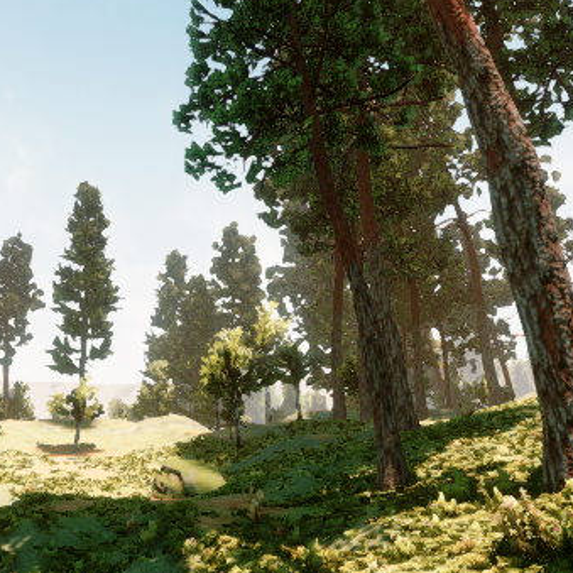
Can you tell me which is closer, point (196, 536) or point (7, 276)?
point (196, 536)

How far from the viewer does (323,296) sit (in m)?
71.5

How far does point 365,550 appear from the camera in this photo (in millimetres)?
10703

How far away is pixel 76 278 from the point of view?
50.5m

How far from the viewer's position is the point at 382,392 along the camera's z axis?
15.1 meters

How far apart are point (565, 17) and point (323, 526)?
889 inches

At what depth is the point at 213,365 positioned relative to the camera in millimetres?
34183

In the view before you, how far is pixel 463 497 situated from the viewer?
12099 millimetres

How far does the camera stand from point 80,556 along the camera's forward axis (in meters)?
13.0

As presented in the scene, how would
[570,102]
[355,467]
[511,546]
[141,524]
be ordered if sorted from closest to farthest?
[511,546]
[141,524]
[355,467]
[570,102]

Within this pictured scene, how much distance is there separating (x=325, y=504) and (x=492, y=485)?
402 centimetres

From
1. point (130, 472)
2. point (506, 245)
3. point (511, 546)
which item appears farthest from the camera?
point (130, 472)

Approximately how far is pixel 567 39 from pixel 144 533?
25245 millimetres

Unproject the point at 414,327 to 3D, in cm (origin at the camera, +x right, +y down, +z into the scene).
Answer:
(1012, 314, 4851)

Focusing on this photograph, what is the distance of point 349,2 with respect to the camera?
61.0 feet

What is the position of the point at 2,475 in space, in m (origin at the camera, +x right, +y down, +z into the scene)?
(-14.97, 9.93, 26.87)

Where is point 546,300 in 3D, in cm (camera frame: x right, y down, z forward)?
(511, 20, 1230)

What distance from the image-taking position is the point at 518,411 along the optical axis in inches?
782

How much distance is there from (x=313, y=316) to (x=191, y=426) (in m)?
27.5

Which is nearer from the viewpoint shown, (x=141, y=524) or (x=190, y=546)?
(x=190, y=546)

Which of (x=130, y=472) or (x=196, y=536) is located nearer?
(x=196, y=536)

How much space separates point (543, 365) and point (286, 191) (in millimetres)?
31296

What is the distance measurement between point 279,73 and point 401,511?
11.9 m
